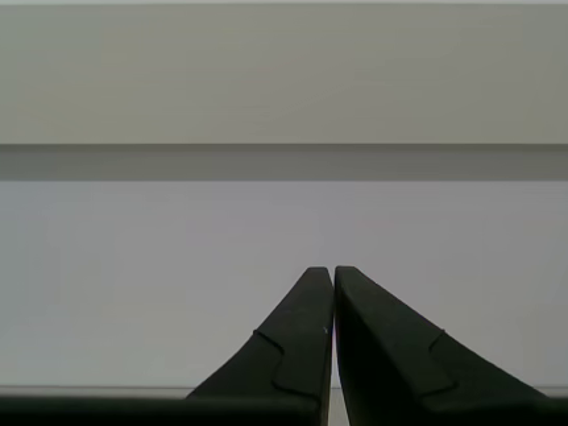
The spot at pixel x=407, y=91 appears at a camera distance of 443 millimetres.
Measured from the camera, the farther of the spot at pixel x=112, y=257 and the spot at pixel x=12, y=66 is the spot at pixel x=112, y=257.
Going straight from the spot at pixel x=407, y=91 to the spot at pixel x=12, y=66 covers 333 millimetres.
